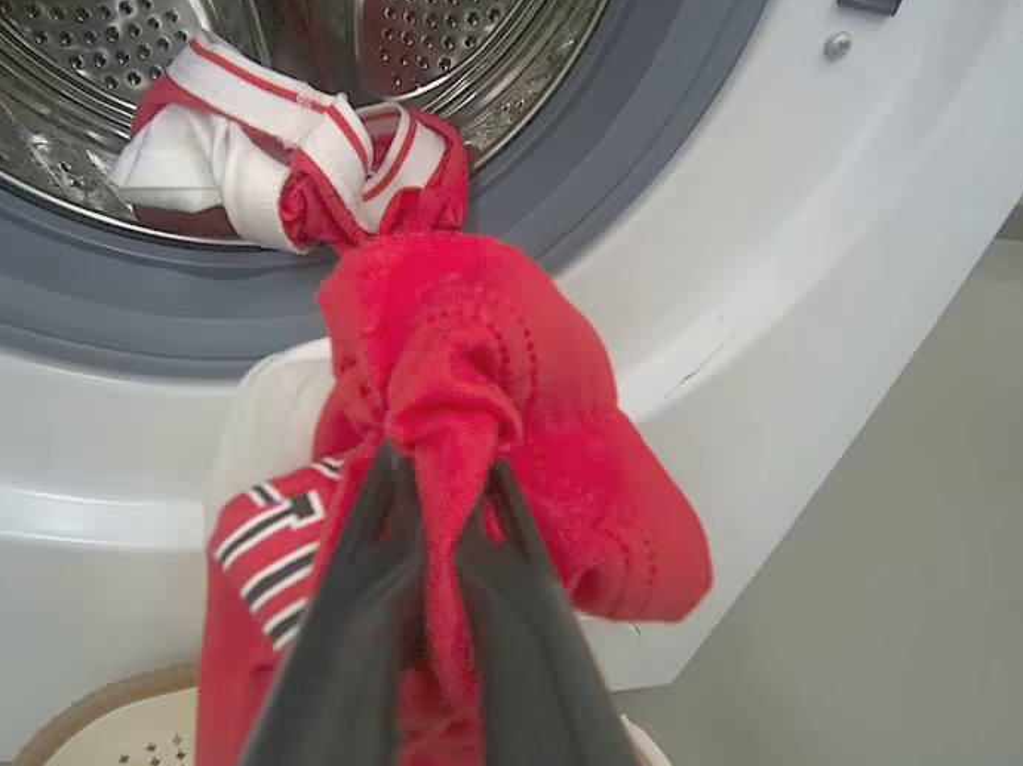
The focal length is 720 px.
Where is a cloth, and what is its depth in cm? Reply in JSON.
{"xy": [334, 174], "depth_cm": 25.4}
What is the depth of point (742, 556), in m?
0.412
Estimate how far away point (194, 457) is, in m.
0.298
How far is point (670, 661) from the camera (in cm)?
49.2
